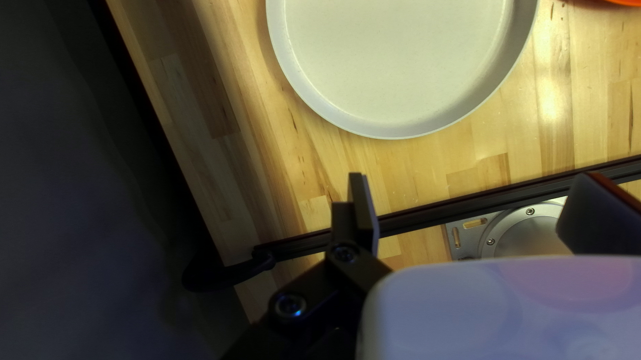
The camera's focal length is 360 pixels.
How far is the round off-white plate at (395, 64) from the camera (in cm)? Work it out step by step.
True size ≈ 22.4 cm
Opposite edges: (282, 69), (511, 69)
Size in the image = 511 - 282 = 229 px
Distance from the camera = focal length * true size / size in the image = 360 * 22.4 / 229 = 35.2 cm
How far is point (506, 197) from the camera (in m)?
0.41
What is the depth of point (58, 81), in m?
0.40
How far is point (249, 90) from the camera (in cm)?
37.9
